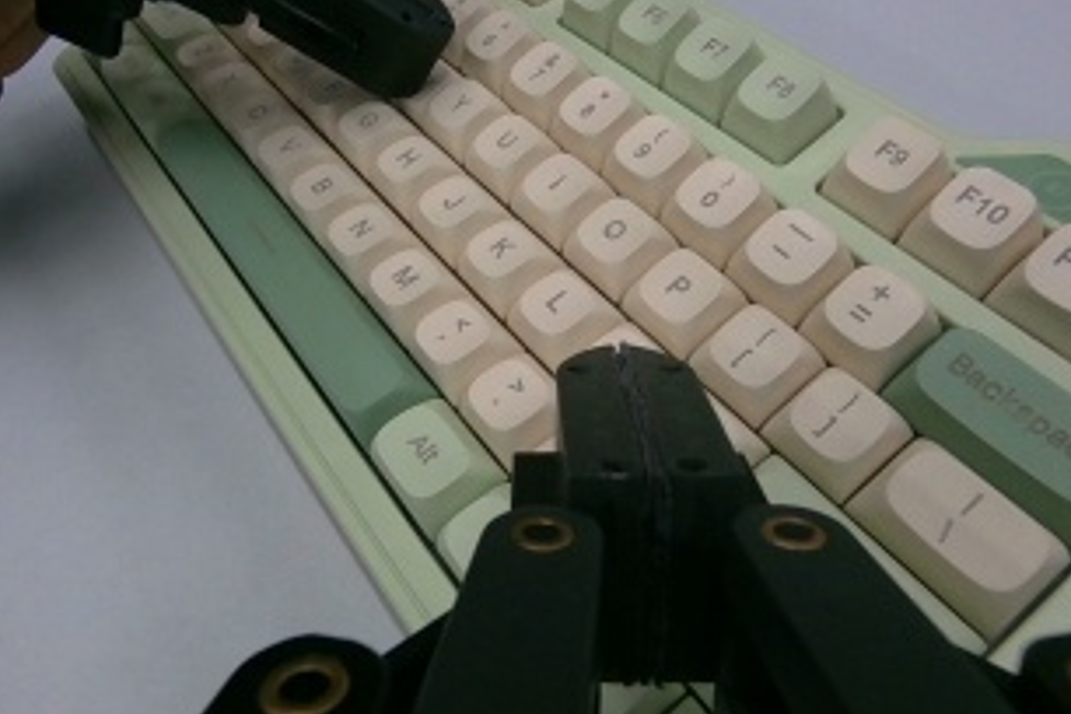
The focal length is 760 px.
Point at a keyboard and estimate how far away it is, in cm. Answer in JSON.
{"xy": [981, 334], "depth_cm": 12.3}
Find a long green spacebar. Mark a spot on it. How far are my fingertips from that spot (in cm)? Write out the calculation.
Where the fingertips would meet: pixel (611, 404), depth ≈ 11.2 cm
Long green spacebar: pixel (369, 379), depth ≈ 14.9 cm
Ahead = object depth - fingertip depth = 14.9 - 11.2 = 3.7 cm
Right of the fingertips ≈ -4.4 cm
Down from the fingertips ≈ -0.3 cm
Straight-line distance = √(ahead² + right² + down²) = √(3.7² + (-4.4)² + (-0.3)²) = 5.8 cm
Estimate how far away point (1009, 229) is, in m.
0.129
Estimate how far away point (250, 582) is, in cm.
16.1
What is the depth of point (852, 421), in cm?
12.4
